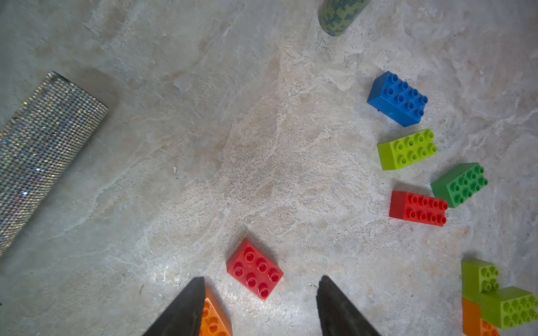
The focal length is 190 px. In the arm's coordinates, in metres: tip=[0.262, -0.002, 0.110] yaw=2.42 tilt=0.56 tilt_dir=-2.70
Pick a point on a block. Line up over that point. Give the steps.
Block: pixel (251, 267)
Where the gripper would land: (238, 233)
Gap right in the picture ≈ 0.010 m
Gap up in the picture ≈ -0.027 m
Picture right, in the arm's axes = (cos(yaw), sin(yaw)) = (cos(2.42), sin(2.42)) = (-0.751, 0.661)
Picture up, in the arm's axes = (-sin(yaw), cos(yaw)) = (-0.661, -0.751)
Move = gap right · picture right + gap up · picture up = 0.010 · (-0.751, 0.661) + (-0.027) · (-0.661, -0.751) = (0.010, 0.027) m
Target = tip + move = (0.262, -0.002) + (0.010, 0.027) = (0.272, 0.025) m
Distance to move = √(0.010² + 0.027²) = 0.029 m
Lined up to begin with (within 0.02 m)? 0.029 ≥ 0.02, so no
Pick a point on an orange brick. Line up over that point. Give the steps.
Orange brick: pixel (215, 323)
Where the gripper would land: (238, 233)
Gap right in the picture ≈ -0.022 m
Gap up in the picture ≈ -0.070 m
Picture right, in the arm's axes = (cos(yaw), sin(yaw)) = (cos(2.42), sin(2.42)) = (-0.751, 0.661)
Picture up, in the arm's axes = (-sin(yaw), cos(yaw)) = (-0.661, -0.751)
Move = gap right · picture right + gap up · picture up = -0.022 · (-0.751, 0.661) + (-0.070) · (-0.661, -0.751) = (0.063, 0.038) m
Target = tip + move = (0.262, -0.002) + (0.063, 0.038) = (0.325, 0.036) m
Distance to move = √(0.063² + 0.038²) = 0.074 m
Lined up to begin with (within 0.02 m)? 0.074 ≥ 0.02, so no
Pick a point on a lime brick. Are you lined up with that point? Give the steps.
Lime brick: pixel (479, 271)
Where the gripper would land: (238, 233)
Gap right in the picture ≈ 0.307 m
Gap up in the picture ≈ -0.059 m
Picture right, in the arm's axes = (cos(yaw), sin(yaw)) = (cos(2.42), sin(2.42)) = (-0.751, 0.661)
Picture up, in the arm's axes = (-sin(yaw), cos(yaw)) = (-0.661, -0.751)
Move = gap right · picture right + gap up · picture up = 0.307 · (-0.751, 0.661) + (-0.059) · (-0.661, -0.751) = (-0.192, 0.247) m
Target = tip + move = (0.262, -0.002) + (-0.192, 0.247) = (0.070, 0.245) m
Distance to move = √((-0.192)² + 0.247²) = 0.313 m
Lined up (within 0.02 m)? 0.313 ≥ 0.02, so no
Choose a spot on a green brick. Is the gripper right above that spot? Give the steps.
Green brick: pixel (406, 151)
Where the gripper would land: (238, 233)
Gap right in the picture ≈ 0.192 m
Gap up in the picture ≈ 0.081 m
Picture right, in the arm's axes = (cos(yaw), sin(yaw)) = (cos(2.42), sin(2.42)) = (-0.751, 0.661)
Picture up, in the arm's axes = (-sin(yaw), cos(yaw)) = (-0.661, -0.751)
Move = gap right · picture right + gap up · picture up = 0.192 · (-0.751, 0.661) + 0.081 · (-0.661, -0.751) = (-0.198, 0.066) m
Target = tip + move = (0.262, -0.002) + (-0.198, 0.066) = (0.064, 0.064) m
Distance to move = √((-0.198)² + 0.066²) = 0.209 m
Lined up (within 0.02 m)? 0.209 ≥ 0.02, so no
